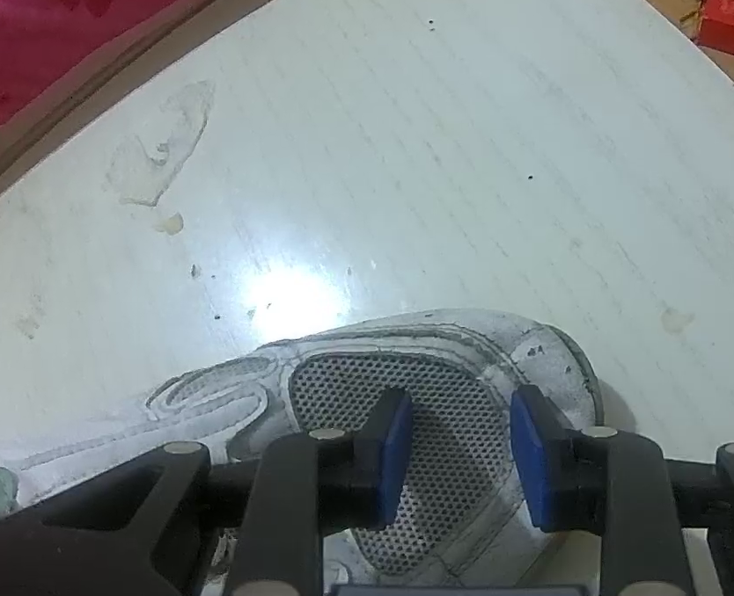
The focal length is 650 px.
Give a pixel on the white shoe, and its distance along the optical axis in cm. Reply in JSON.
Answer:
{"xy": [429, 375], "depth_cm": 16.1}

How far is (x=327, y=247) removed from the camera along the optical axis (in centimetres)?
24.6

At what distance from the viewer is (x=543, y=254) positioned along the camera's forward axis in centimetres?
22.2

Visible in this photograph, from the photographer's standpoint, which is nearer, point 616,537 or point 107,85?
point 616,537

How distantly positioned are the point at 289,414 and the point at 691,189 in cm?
15.9

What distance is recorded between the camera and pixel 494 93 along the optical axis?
249 millimetres

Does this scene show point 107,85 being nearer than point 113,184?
No

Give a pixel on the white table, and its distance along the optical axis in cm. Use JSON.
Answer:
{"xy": [447, 130], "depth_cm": 24.8}

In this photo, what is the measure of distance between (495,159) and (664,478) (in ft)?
0.58

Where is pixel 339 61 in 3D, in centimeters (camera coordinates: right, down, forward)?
(-1.4, -10.2, 27.5)

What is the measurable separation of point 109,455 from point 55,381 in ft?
0.46

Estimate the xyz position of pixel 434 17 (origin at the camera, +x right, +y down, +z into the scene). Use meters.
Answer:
(0.027, -0.122, 0.270)

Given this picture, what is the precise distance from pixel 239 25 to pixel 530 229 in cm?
17.8

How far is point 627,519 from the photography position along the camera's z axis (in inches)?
2.75

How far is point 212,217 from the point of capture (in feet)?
0.87

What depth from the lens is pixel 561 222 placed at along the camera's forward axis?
8.81 inches

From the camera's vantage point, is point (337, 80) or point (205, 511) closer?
point (205, 511)

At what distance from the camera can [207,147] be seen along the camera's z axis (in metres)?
0.28

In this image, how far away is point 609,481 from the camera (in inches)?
3.19
